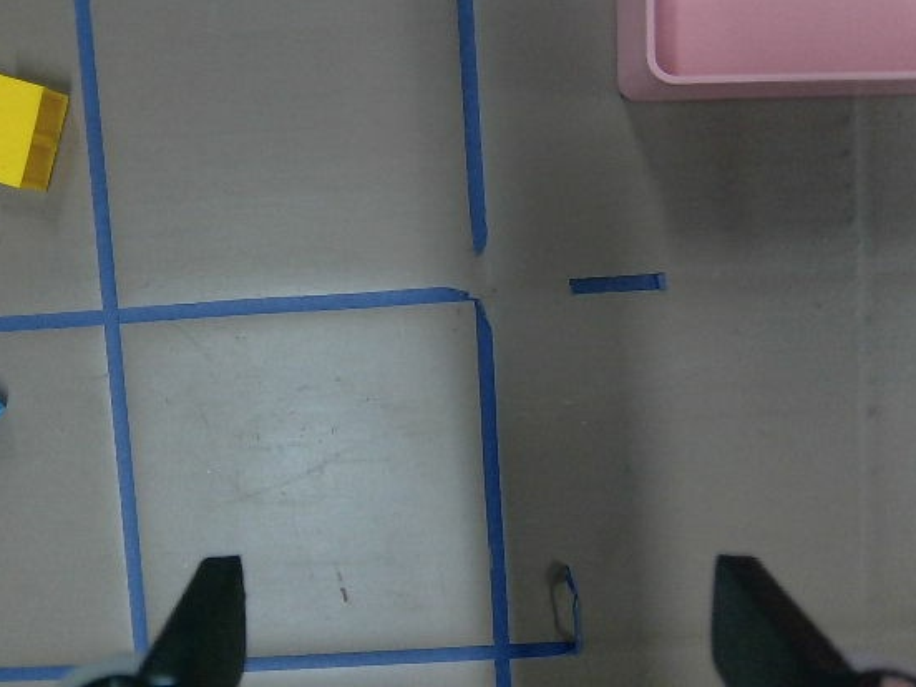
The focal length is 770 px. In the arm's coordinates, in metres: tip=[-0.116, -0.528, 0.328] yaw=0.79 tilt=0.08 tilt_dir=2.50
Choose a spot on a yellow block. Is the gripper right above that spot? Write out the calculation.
Yellow block: pixel (9, 146)
Where the gripper would land: (454, 365)
Offset right in the picture ≈ -0.263 m
Offset up in the picture ≈ 0.141 m
Picture right, in the arm's axes = (cos(yaw), sin(yaw)) = (cos(0.79), sin(0.79)) = (0.704, 0.710)
Picture up, in the arm's axes = (-sin(yaw), cos(yaw)) = (-0.710, 0.704)
Move = offset right × picture right + offset up × picture up = -0.263 × (0.704, 0.710) + 0.141 × (-0.710, 0.704) = (-0.285, -0.087) m
Goal = tip + move = (-0.116, -0.528) + (-0.285, -0.087) = (-0.401, -0.615) m
Distance to move = √((-0.285)² + (-0.087)²) = 0.298 m
Lined up (within 0.02 m)? 0.298 ≥ 0.02, so no
